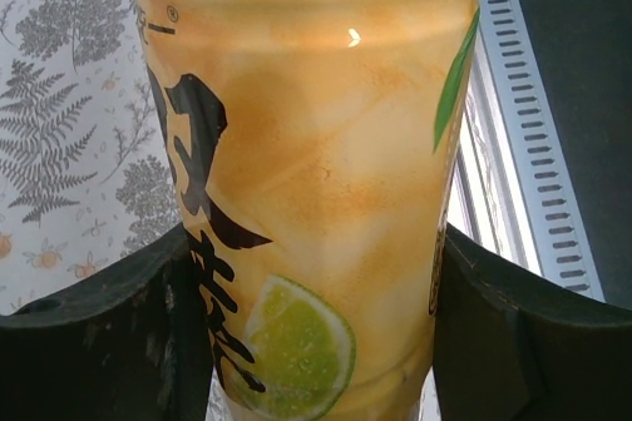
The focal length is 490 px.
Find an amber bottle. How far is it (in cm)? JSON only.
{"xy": [309, 228], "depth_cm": 7.8}
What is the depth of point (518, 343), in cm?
7.2
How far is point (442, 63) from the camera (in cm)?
7.3
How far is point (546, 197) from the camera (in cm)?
38.6
